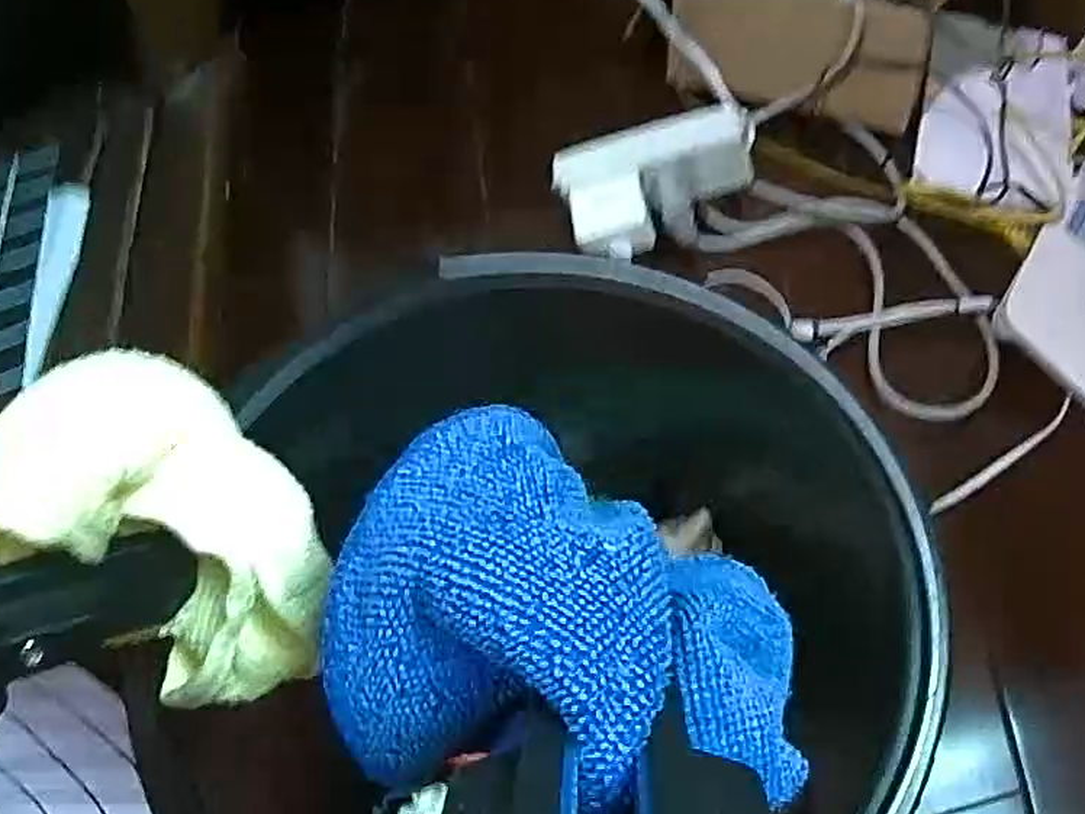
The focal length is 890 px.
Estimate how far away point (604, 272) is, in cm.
29.1
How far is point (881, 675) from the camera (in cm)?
24.8
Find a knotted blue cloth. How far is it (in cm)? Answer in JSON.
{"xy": [482, 581], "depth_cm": 11.0}
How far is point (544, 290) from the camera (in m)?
0.30
